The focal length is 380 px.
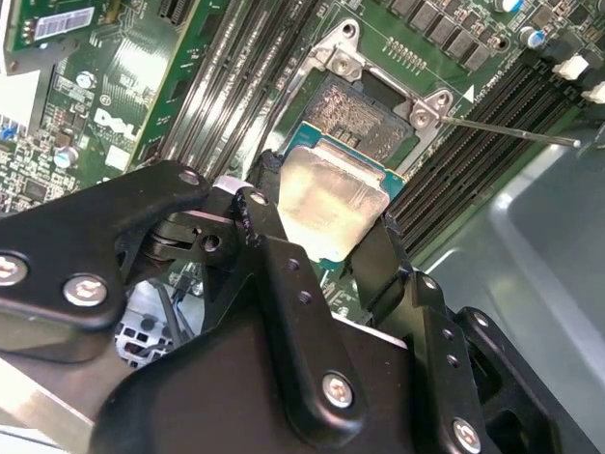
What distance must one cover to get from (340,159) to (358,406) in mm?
94

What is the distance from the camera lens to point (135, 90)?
18.1cm

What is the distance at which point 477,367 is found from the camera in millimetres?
103

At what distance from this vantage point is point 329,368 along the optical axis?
0.06m

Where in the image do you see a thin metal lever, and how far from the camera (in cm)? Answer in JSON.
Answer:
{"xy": [512, 131], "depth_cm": 18.6}

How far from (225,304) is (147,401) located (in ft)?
0.14

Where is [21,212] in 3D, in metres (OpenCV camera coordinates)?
(-0.050, -0.003, 0.067)

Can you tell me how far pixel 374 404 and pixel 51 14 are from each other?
14.0 centimetres

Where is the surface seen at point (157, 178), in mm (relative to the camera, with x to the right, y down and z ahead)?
(-37, -12, 97)

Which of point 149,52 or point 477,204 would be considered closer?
point 149,52

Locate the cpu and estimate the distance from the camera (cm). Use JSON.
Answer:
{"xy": [329, 203], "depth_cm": 14.2}

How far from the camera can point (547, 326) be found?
158 millimetres

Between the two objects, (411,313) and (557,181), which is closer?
(411,313)

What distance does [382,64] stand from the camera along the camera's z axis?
0.569ft

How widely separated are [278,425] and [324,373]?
1.1 centimetres

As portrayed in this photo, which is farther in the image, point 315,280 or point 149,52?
point 149,52

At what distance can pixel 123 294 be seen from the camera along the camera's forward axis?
0.06 metres

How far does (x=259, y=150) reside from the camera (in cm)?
19.7

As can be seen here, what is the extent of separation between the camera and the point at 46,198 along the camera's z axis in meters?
0.22
